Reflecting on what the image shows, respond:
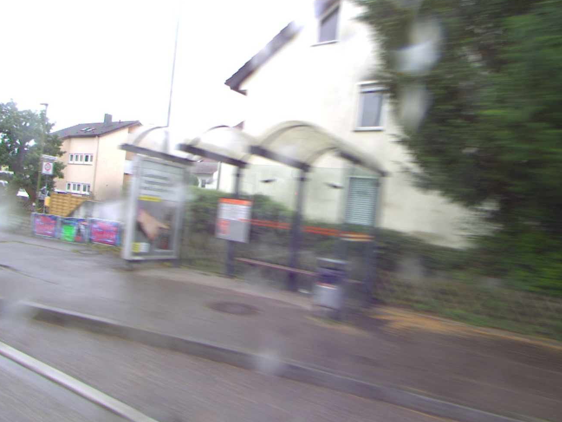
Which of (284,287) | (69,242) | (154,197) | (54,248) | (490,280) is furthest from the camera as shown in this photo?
(69,242)

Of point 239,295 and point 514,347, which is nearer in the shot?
point 514,347

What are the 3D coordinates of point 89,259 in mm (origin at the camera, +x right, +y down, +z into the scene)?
(-4332, 1061, 9544)

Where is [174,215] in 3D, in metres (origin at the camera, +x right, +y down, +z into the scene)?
(-2.32, 0.10, 9.29)

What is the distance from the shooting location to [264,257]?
8828 millimetres

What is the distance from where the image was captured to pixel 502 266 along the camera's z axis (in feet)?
22.4

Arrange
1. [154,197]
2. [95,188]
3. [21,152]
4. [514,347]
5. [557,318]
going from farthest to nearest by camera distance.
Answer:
[95,188] > [21,152] > [154,197] > [557,318] > [514,347]

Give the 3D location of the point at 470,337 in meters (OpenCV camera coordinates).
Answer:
(2.70, 1.73, 6.06)

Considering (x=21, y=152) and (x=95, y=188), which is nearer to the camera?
(x=21, y=152)

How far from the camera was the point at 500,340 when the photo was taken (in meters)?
6.05

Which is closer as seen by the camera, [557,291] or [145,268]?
[557,291]

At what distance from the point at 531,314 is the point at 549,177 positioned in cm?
253

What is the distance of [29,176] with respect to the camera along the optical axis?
30.3 meters

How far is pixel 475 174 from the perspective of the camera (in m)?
6.73

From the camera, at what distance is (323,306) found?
5.81 meters

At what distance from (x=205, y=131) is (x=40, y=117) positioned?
31353 millimetres

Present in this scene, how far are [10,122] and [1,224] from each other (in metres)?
18.7

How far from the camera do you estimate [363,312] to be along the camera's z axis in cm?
684

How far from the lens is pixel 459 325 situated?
6623 millimetres

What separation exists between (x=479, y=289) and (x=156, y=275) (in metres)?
5.83

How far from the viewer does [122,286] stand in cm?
691

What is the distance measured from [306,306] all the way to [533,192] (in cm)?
358

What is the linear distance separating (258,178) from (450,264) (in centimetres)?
900
